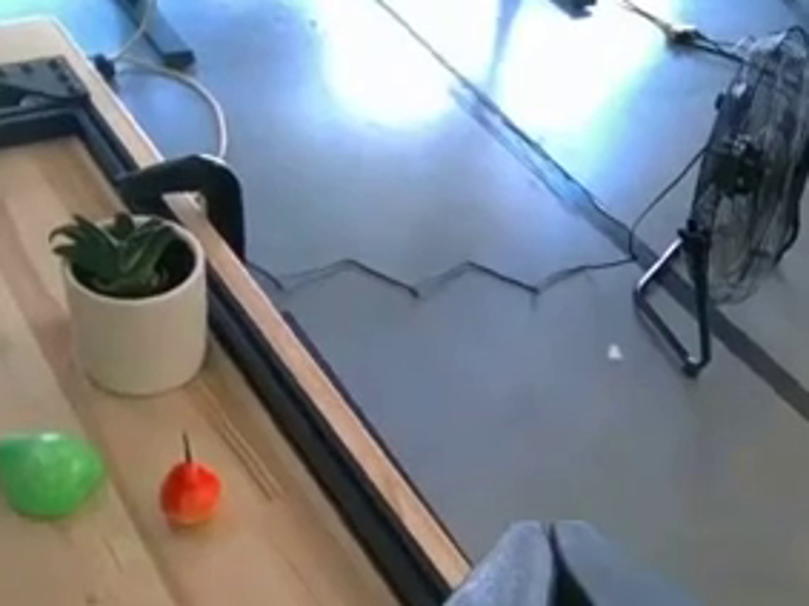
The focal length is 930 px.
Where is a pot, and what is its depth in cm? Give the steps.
Pixel: (141, 335)
Opposite edges: (74, 325), (203, 303)
Apparent size = √((203 - 74)² + (325 - 303)²) = 131 px
Physical size ≈ 7.0 cm
Depth = focal length × physical size / apparent size = 930 × 7.0 / 131 = 49.7 cm
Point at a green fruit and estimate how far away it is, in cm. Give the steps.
Pixel: (44, 464)
Opposite edges: (45, 433), (45, 518)
Apparent size = 518 - 433 = 85 px
Physical size ≈ 4.5 cm
Depth = focal length × physical size / apparent size = 930 × 4.5 / 85 = 49.2 cm
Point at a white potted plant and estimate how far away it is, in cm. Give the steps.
Pixel: (132, 267)
Opposite edges: (119, 214), (159, 390)
Apparent size = √((159 - 119)² + (390 - 214)²) = 180 px
Physical size ≈ 10.1 cm
Depth = focal length × physical size / apparent size = 930 × 10.1 / 180 = 52.2 cm
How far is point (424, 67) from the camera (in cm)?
266.9
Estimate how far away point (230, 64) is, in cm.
249.9
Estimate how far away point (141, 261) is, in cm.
50.4
